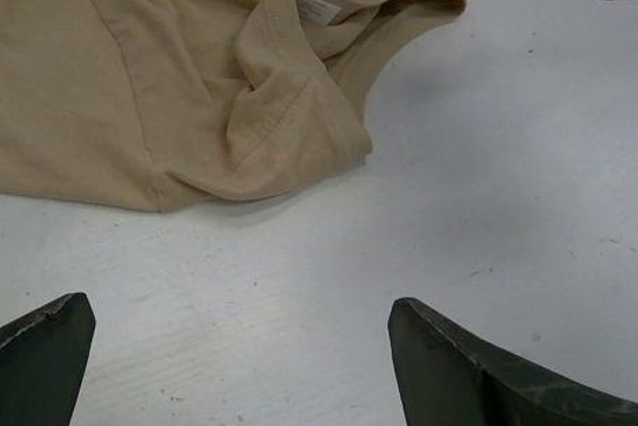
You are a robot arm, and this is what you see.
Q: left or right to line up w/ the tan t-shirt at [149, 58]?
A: left
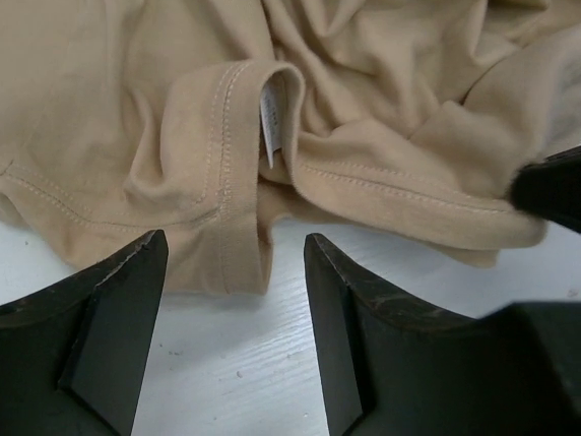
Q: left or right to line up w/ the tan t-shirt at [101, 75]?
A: left
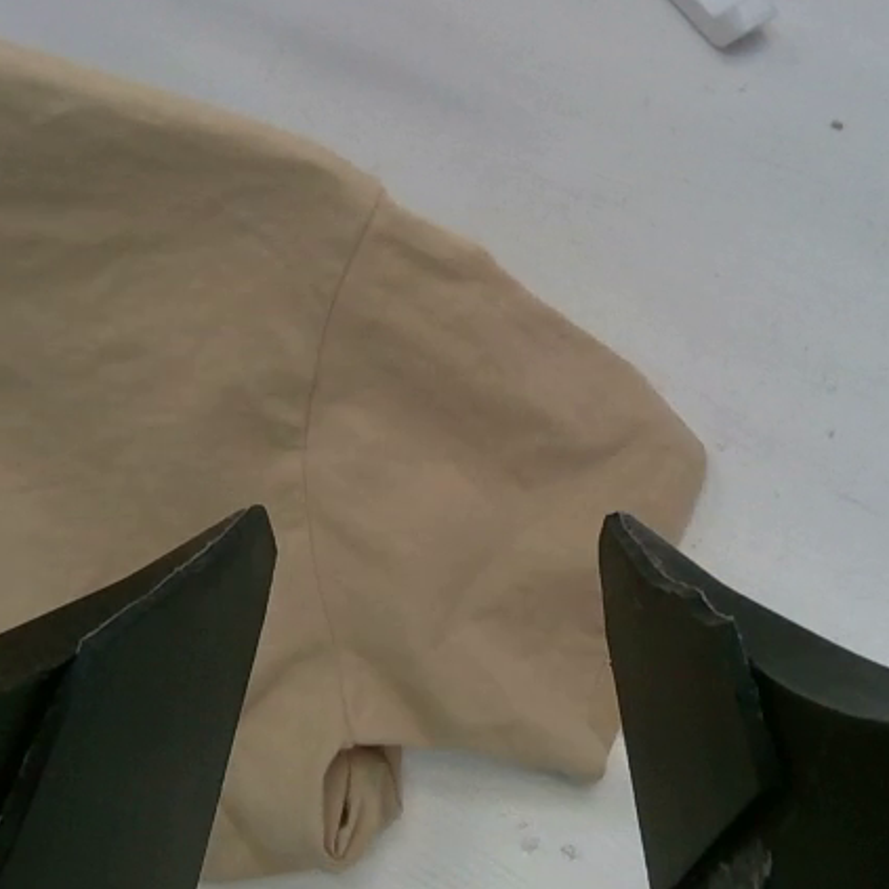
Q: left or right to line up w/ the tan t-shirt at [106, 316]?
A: left
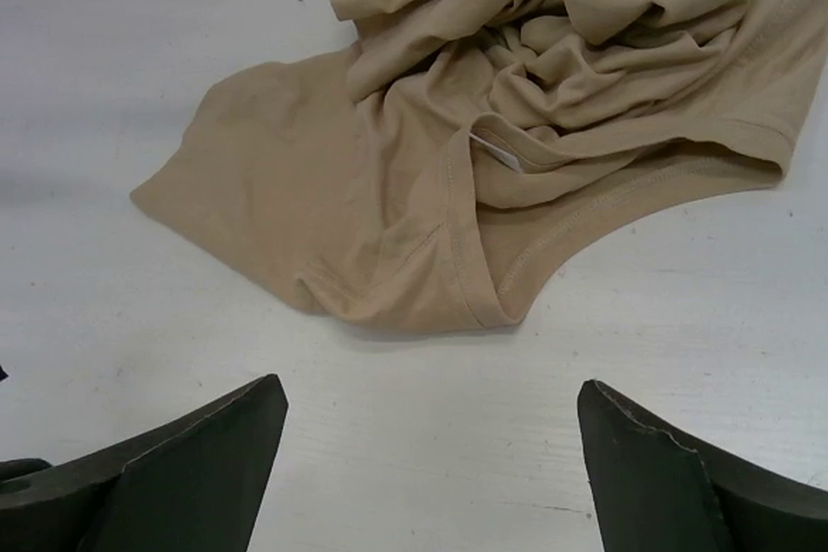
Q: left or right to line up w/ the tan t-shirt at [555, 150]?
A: right
